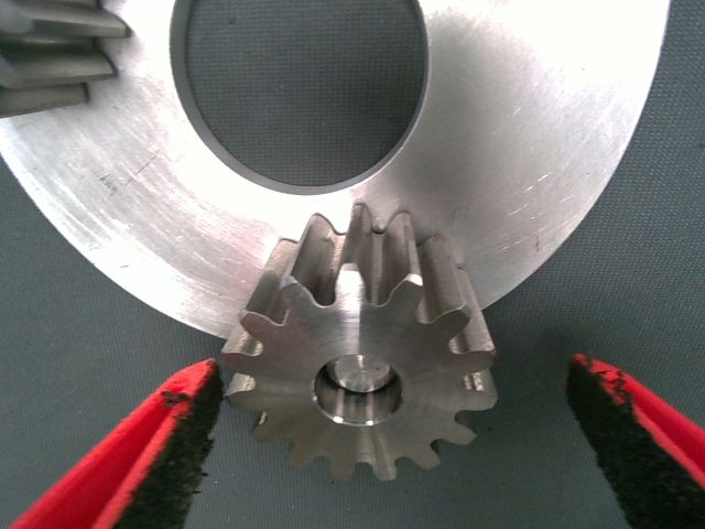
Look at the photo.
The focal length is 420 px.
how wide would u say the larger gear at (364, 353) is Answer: Approximately 0.050 m
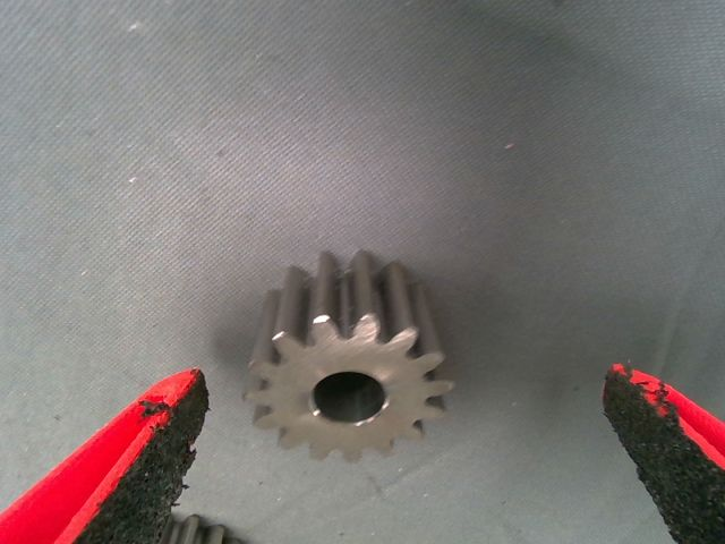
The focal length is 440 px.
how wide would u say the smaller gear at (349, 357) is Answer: Approximately 0.039 m
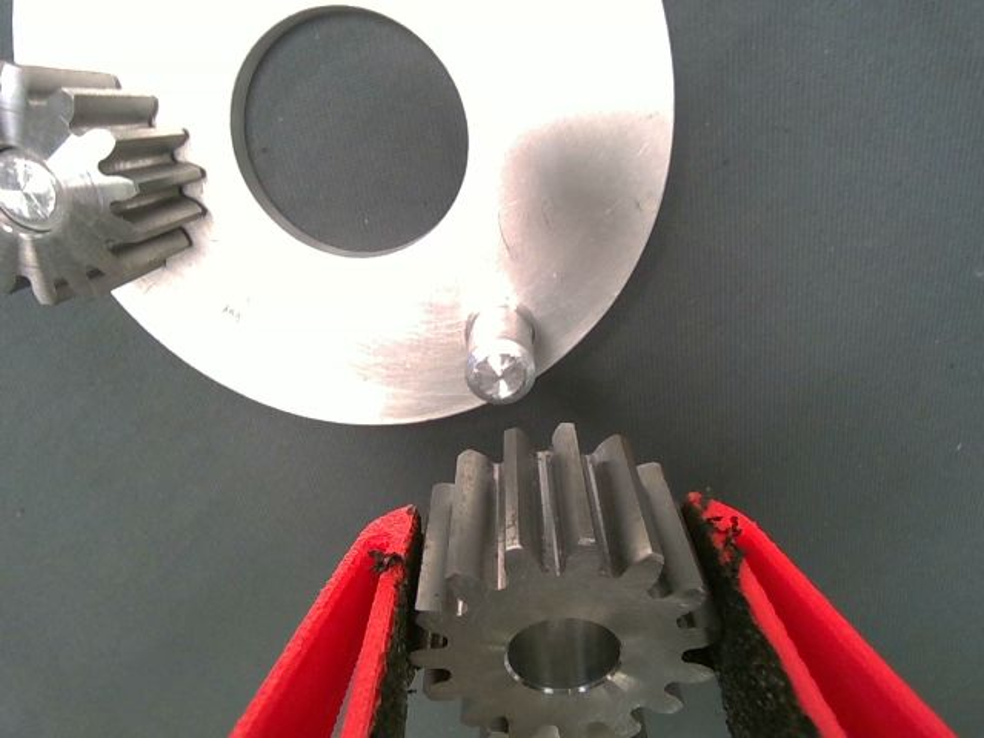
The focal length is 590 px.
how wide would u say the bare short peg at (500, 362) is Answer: Approximately 0.014 m
